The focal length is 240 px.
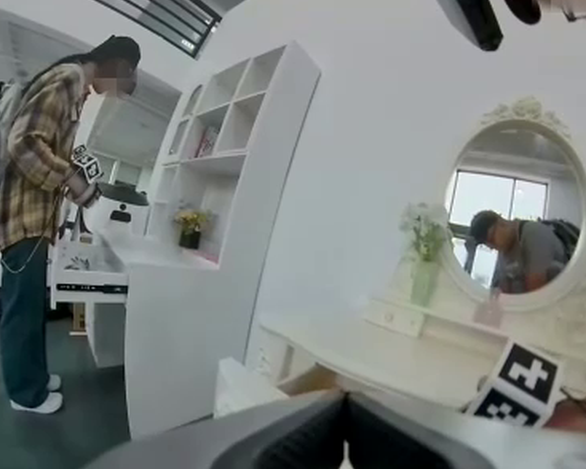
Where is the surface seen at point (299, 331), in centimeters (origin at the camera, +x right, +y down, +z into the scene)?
(0.9, 20.2, 48.1)

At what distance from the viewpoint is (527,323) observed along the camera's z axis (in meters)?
0.46

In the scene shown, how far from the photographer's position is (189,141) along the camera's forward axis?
1562mm

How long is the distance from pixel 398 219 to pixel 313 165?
0.51 metres

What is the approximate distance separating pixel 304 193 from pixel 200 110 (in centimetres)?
103.5

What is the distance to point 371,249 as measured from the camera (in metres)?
0.87

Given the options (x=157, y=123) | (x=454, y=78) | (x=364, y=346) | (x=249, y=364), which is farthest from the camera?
(x=157, y=123)

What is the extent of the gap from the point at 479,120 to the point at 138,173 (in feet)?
19.72

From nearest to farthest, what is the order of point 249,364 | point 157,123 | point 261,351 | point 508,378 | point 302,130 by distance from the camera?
point 508,378, point 261,351, point 249,364, point 302,130, point 157,123

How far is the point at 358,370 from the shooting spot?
0.35m

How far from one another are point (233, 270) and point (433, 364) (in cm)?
89.0

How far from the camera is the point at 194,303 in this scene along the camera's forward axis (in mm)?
948

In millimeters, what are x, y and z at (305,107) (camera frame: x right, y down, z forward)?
(52, -692, 1271)

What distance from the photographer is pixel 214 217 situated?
1.57 m

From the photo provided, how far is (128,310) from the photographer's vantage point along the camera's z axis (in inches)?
29.90

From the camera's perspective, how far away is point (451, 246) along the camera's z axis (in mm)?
656

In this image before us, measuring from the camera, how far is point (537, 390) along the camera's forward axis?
4.38 inches

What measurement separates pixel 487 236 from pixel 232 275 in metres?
1.02

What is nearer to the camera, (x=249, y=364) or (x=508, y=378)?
(x=508, y=378)

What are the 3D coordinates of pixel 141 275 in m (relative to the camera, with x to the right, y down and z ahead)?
(-0.533, 0.126, 0.794)

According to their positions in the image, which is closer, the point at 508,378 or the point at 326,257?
the point at 508,378

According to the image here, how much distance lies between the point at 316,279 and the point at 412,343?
523 millimetres

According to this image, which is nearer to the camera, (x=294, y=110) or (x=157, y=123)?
(x=294, y=110)
